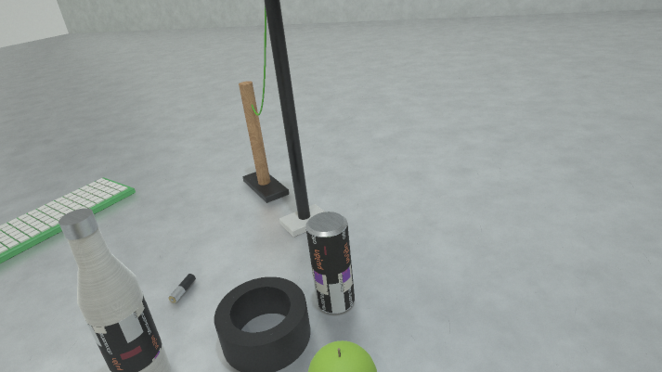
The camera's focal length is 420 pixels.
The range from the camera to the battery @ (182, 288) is 62.9 centimeters.
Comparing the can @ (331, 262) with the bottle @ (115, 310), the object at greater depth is the can.
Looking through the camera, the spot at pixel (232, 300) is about 54.6 centimeters away.
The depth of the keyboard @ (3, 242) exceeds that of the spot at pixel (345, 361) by 35.3 centimeters.
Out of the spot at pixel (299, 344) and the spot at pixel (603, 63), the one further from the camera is the spot at pixel (603, 63).
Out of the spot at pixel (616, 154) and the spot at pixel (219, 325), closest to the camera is the spot at pixel (219, 325).
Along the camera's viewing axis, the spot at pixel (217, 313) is 52.8 centimeters out.
